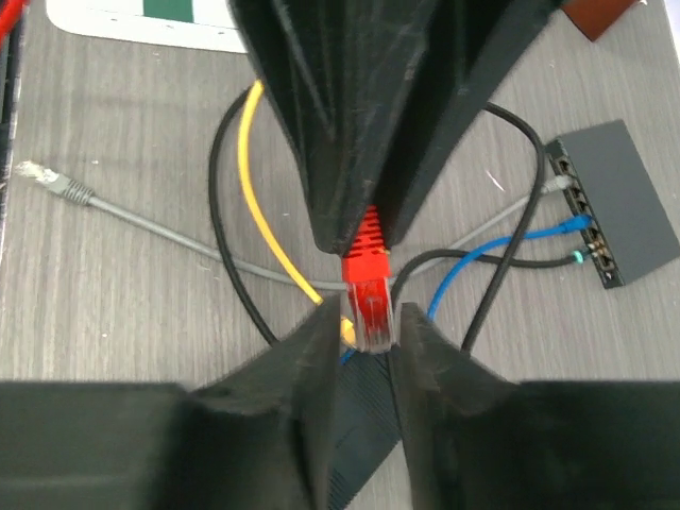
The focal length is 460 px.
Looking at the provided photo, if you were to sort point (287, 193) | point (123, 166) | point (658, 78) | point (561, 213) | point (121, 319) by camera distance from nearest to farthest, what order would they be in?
point (121, 319), point (123, 166), point (287, 193), point (561, 213), point (658, 78)

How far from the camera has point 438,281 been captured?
0.378 m

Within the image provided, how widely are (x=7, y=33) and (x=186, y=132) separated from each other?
12.2 centimetres

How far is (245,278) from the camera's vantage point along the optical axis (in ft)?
1.091

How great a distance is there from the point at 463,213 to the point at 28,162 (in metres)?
0.322

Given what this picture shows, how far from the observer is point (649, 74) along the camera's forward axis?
54.0cm

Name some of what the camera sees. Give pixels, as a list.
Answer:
- grey cable [137,221]
- blue cable [536,234]
- black cable [537,264]
- yellow cable [255,209]

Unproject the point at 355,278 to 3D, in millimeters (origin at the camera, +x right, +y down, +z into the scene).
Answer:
(5, 7, 138)

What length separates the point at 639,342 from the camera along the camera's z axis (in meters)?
0.431

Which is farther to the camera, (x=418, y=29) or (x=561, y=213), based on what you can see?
(x=561, y=213)

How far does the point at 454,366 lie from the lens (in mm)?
87

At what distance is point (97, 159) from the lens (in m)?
0.321

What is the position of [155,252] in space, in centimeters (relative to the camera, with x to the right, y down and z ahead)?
(-12.3, -0.2, 31.8)

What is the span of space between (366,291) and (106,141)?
0.870 ft

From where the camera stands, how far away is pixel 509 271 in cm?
40.3

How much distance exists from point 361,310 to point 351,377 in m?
0.183

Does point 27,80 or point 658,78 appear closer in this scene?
point 27,80

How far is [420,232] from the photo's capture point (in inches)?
15.15
